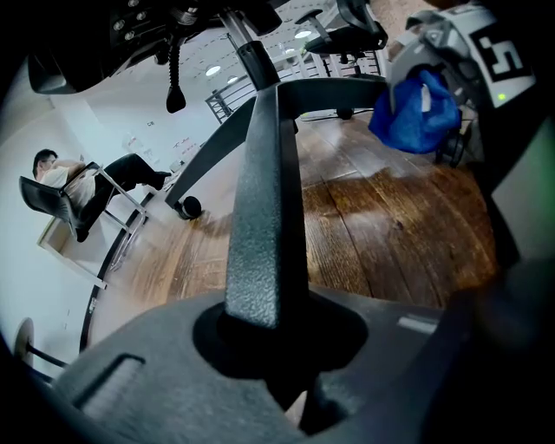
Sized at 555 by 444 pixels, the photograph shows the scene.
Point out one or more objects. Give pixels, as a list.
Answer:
- seated person (68,179)
- cloth (415,108)

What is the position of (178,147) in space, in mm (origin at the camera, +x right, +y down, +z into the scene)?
(-2565, -1865, 2742)

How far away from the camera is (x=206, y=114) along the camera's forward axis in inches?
108.98

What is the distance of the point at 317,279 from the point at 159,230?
2.043 ft

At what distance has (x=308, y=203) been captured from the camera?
0.201m

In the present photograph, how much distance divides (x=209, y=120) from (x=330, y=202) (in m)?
4.247

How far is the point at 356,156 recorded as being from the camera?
22.4 centimetres

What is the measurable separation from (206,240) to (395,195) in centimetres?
33.3

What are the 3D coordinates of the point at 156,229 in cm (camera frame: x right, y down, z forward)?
(-55.2, 5.1, 48.5)

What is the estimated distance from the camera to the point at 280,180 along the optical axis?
74 mm

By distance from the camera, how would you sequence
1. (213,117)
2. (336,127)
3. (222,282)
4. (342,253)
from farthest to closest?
1. (213,117)
2. (336,127)
3. (222,282)
4. (342,253)

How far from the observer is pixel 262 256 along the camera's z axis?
0.062m

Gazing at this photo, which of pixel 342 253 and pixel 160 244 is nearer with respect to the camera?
pixel 342 253

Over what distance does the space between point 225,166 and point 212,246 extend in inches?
16.80

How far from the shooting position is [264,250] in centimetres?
6.3

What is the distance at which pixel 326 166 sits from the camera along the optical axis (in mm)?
240

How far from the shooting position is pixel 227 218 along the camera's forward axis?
26.9cm

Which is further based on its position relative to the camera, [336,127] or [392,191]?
[336,127]
